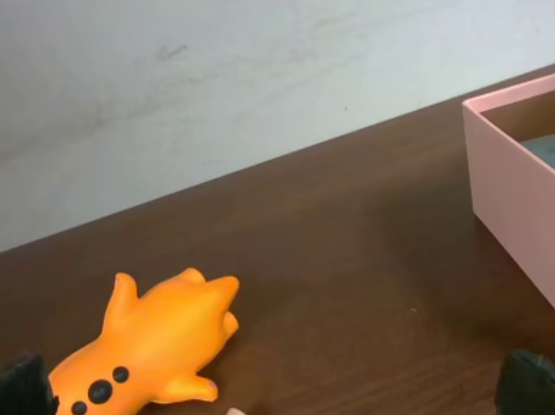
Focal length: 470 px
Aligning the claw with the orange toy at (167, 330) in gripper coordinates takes 73 mm to the left and 135 mm down.
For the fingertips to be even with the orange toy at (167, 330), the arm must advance 172 mm.
